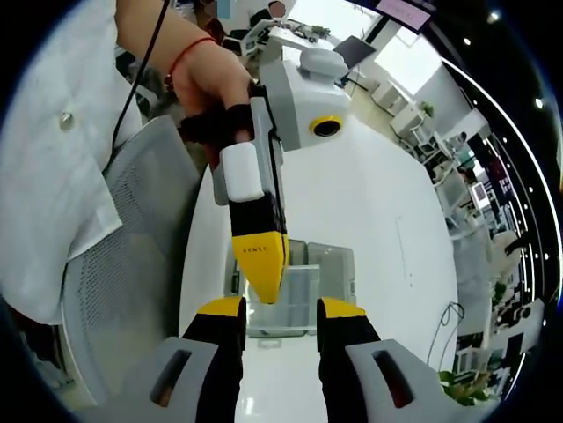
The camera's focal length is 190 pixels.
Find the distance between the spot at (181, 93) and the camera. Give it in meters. 0.119 meters
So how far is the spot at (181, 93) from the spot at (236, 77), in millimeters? 56 millimeters
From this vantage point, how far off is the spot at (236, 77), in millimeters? 105 millimeters
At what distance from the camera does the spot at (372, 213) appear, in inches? 19.3 inches
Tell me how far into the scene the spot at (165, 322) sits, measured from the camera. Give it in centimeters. 20.9 centimeters
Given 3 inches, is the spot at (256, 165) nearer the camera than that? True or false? false
